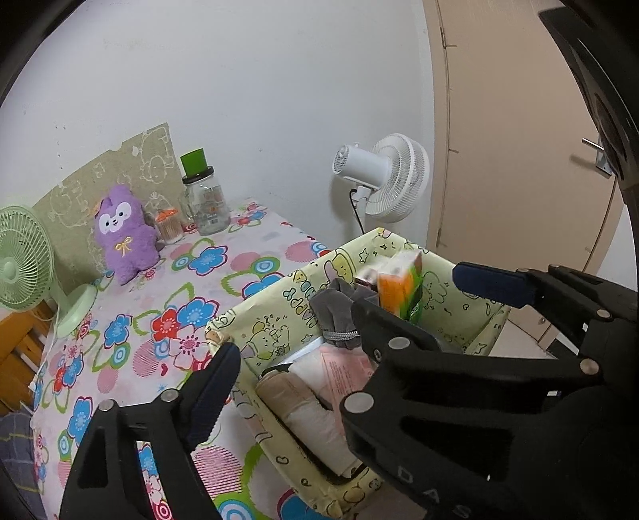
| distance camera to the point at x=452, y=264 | 19.0 cm |
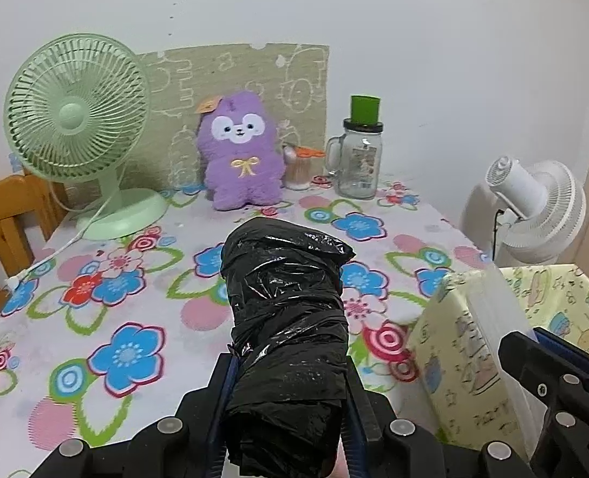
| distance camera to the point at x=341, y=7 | 54.5 cm |
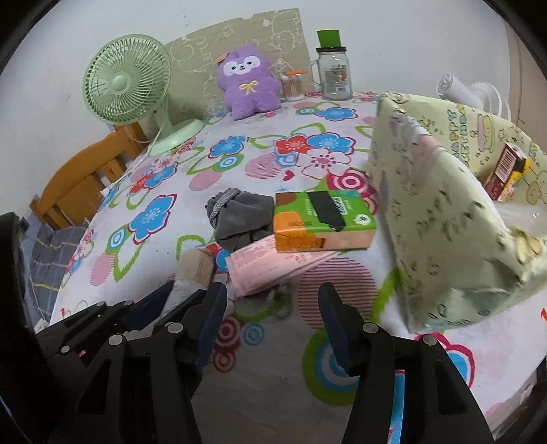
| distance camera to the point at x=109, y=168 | 57.6 cm |
